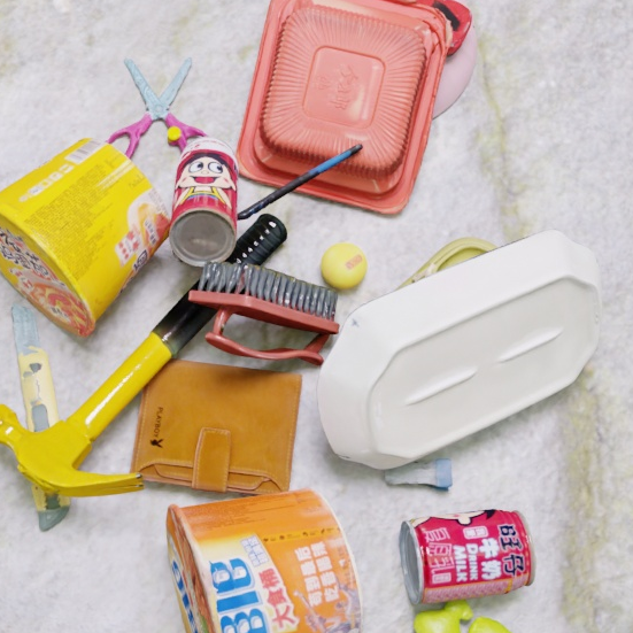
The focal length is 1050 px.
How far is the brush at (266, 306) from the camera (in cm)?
84.7
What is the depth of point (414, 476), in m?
0.856
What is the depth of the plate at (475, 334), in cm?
83.0
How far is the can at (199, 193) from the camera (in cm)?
87.1
